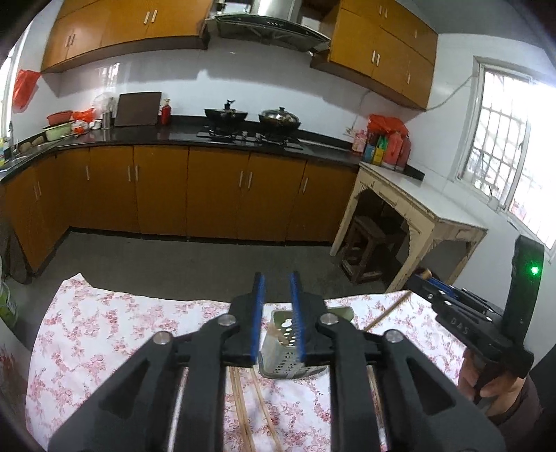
The depth of the spot at 223,62 is 1.3 meters.
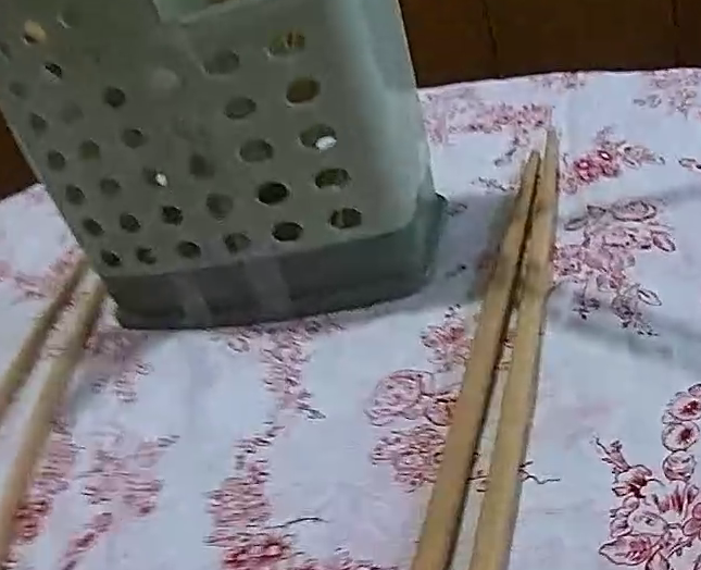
The depth of the spot at 146,494 is 0.2 meters.
